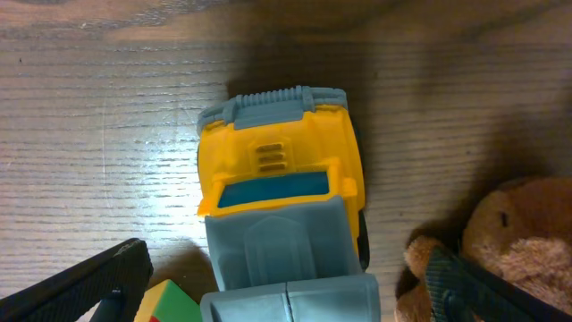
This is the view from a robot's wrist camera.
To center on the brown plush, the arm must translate right.
